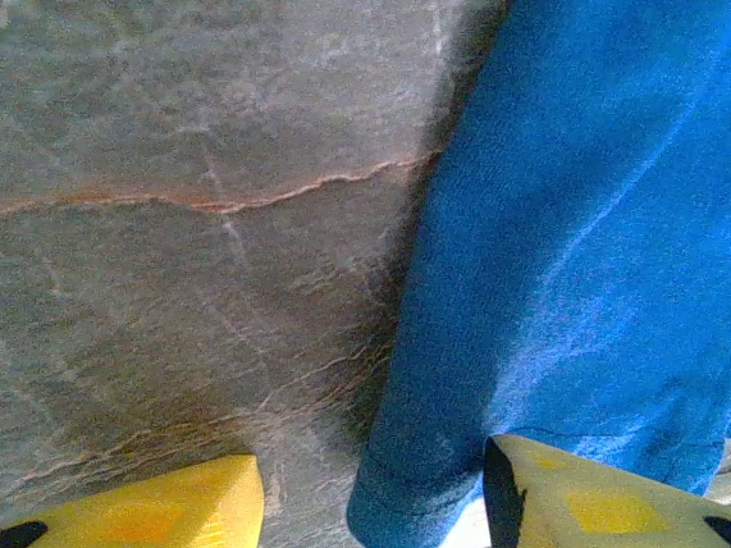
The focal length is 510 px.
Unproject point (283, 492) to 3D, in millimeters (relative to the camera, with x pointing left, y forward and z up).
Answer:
(16, 99, -43)

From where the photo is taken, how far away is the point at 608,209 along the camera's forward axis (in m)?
0.081

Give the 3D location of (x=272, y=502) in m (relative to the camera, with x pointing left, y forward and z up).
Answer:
(0.019, 0.099, -0.045)

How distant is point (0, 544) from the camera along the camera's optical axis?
0.199 ft

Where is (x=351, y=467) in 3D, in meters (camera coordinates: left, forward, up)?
(0.003, 0.103, -0.040)

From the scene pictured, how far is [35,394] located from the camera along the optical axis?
69mm

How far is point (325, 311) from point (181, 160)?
32mm

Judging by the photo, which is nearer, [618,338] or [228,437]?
[228,437]

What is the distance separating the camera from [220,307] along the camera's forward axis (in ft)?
0.238

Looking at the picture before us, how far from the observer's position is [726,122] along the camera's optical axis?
0.086 meters

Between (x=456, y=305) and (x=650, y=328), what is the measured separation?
5.5 centimetres

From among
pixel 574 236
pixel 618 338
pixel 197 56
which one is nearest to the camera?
pixel 197 56

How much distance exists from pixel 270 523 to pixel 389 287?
0.058 metres

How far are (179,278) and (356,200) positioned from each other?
27 mm

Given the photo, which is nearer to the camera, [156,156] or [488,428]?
[156,156]

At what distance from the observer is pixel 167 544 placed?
0.060 metres

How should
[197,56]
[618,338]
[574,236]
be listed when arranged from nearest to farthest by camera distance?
1. [197,56]
2. [574,236]
3. [618,338]

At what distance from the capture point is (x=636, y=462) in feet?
0.439

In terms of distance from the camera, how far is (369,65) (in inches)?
2.48

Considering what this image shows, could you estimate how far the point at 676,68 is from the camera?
0.072 m

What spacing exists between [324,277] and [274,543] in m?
0.066

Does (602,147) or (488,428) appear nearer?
(602,147)

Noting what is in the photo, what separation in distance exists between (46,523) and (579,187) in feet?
0.289
